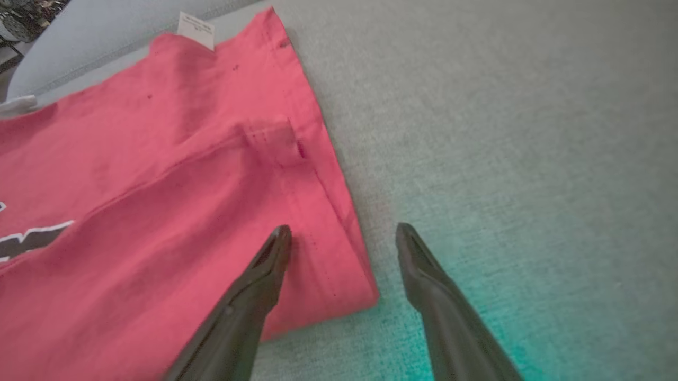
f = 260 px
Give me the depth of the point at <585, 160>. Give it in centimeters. Approximately 11.1 cm.
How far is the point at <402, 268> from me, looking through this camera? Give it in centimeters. I'd say 9.2 cm.
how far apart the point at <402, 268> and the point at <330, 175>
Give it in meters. roughly 0.053 m
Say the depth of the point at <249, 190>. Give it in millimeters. It's roughly 116 mm from the lens.
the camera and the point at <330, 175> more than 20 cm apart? no
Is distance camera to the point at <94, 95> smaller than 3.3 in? no
